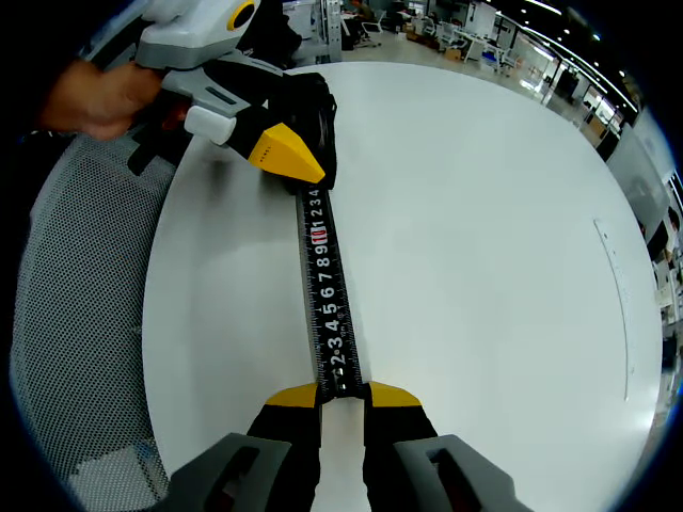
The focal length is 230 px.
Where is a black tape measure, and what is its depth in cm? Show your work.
Position in the image: (331, 325)
Edges: (305, 297), (345, 290)
Apparent size = sqrt((345 - 305)**2 + (297 - 290)**2) = 41 px
True size ~ 2.3 cm
Depth = focal length * true size / apparent size = 230 * 2.3 / 41 = 12.9 cm
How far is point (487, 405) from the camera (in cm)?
11.3
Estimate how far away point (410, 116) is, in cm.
20.6
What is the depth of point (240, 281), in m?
0.147
